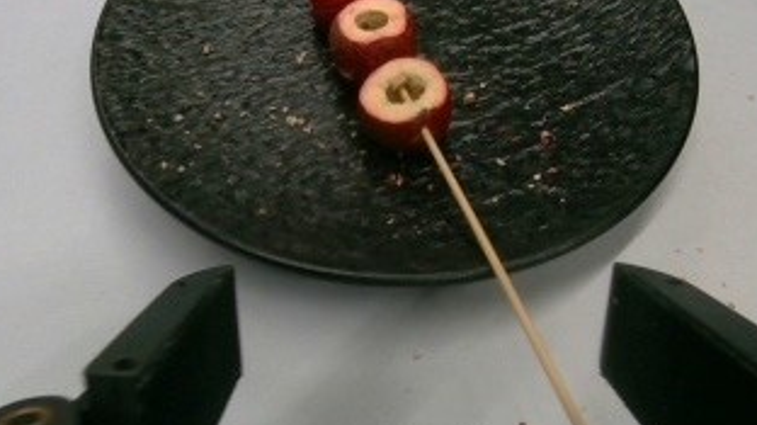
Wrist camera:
> If you kept only the pixel columns with index below width / 2, would the part of the plate @ column 561, row 52 still be visible?
no
> Were the plate @ column 561, row 52 exchanged with an item placed at the very middle of the picture, in which direction, left or right, would the item be carried?
right
